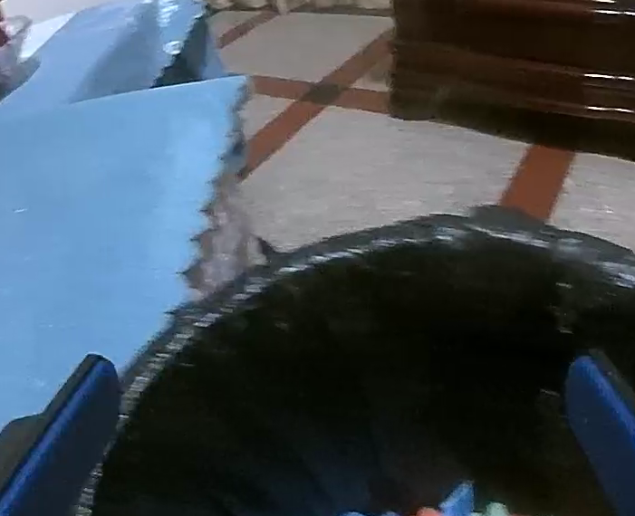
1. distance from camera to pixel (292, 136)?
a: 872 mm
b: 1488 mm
b
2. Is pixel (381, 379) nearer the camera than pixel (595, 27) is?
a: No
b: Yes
b
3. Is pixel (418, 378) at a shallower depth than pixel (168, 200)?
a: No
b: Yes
b
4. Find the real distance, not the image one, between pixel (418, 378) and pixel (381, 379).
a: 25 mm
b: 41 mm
a
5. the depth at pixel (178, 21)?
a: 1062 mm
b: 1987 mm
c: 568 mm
a
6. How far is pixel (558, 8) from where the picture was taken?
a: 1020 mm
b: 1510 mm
a
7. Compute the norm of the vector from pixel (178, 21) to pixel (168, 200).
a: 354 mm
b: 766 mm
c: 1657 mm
b
